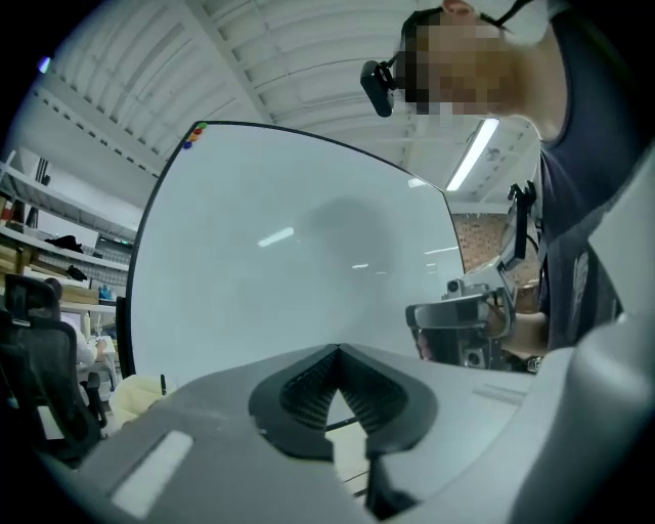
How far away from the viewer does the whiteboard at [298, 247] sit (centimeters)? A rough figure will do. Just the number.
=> 34
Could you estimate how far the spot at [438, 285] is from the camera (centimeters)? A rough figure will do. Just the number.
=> 52
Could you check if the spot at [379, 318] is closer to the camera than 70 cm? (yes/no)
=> yes
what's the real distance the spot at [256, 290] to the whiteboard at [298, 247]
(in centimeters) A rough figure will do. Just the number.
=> 13
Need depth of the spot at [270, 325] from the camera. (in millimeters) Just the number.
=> 284
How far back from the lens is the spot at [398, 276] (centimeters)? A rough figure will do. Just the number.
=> 44
